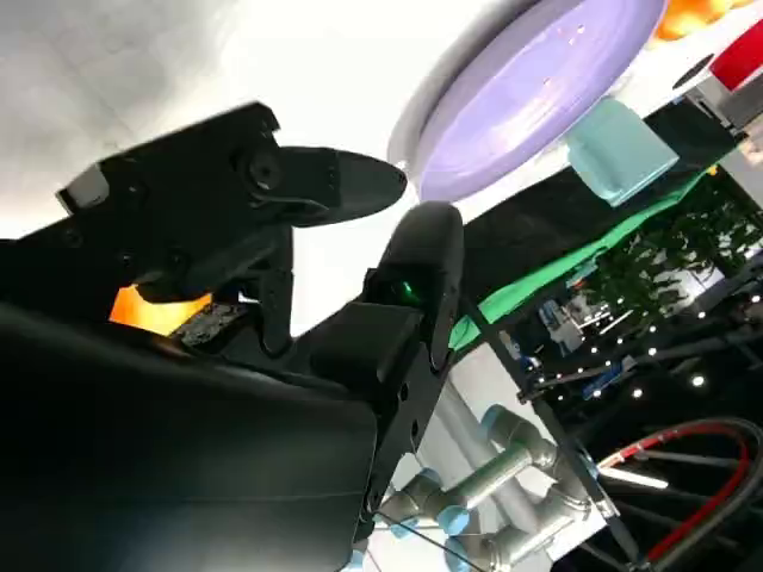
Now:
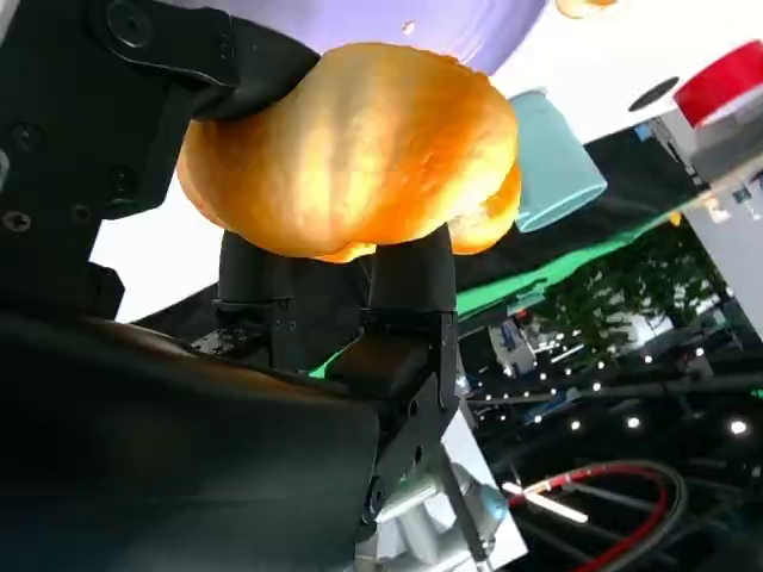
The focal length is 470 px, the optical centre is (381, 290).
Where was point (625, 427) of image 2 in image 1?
[690, 387]
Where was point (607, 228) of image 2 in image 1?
[656, 190]
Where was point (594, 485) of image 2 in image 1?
[669, 450]
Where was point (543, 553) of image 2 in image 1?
[628, 524]
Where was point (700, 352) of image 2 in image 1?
[756, 298]
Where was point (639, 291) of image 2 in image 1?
[682, 246]
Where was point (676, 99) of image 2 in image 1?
[711, 69]
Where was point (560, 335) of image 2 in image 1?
[606, 305]
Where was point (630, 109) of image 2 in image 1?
[673, 87]
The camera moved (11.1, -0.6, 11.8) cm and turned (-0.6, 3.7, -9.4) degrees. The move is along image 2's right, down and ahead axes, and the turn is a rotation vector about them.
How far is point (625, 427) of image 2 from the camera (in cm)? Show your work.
In image 1: (690, 387)
Lens distortion: small
Without the rotation = (690, 387) rotated by (0.6, -3.7, 9.4) degrees = (629, 423)
Shift in x = 629 - 625 = 4 px, too small to triangulate
Depth: about 465.0 cm
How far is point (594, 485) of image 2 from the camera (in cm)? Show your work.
In image 1: (669, 450)
Lens distortion: small
Without the rotation = (669, 450) rotated by (0.6, -3.7, 9.4) degrees = (600, 480)
Shift in x = 600 - 594 = 6 px, too small to triangulate
Depth: about 478.6 cm
